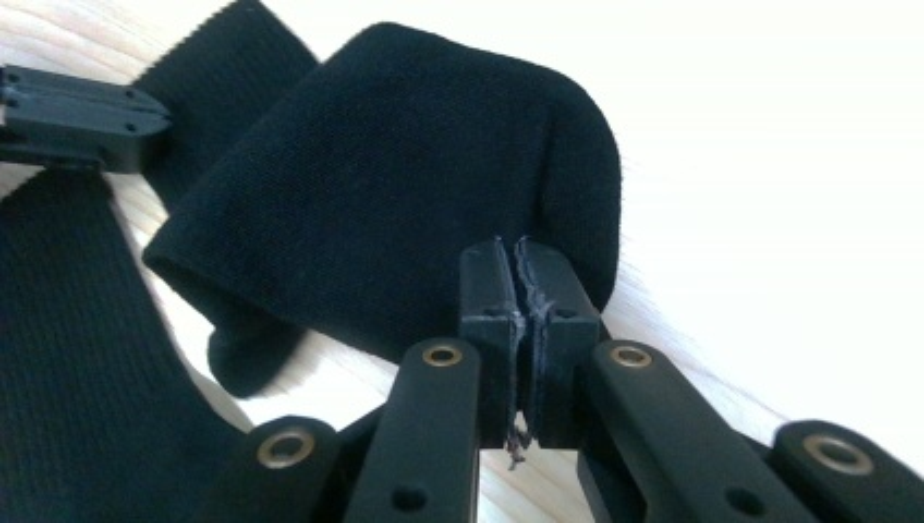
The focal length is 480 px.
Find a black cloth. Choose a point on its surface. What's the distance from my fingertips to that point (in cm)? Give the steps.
Where the fingertips would meet: pixel (498, 288), depth ≈ 11.2 cm
Black cloth: pixel (434, 147), depth ≈ 12.5 cm
Ahead = object depth - fingertip depth = 12.5 - 11.2 = 1.3 cm
Right of the fingertips ≈ -1.6 cm
Down from the fingertips ≈ -3.7 cm
Total distance = √(ahead² + right² + down²) = √(1.3² + (-1.6)² + (-3.7)²) = 4.2 cm
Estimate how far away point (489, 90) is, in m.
0.12
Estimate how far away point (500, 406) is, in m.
0.08
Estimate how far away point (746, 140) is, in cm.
14.4
